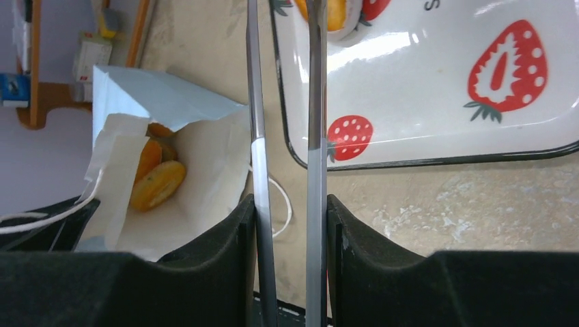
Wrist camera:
Horizontal move in the image needed to bring the tray at (453, 71) to the paper bag at (141, 97): left.
Pushing the paper bag at (141, 97) to the tray at (453, 71) moves it, in depth from the camera, closer
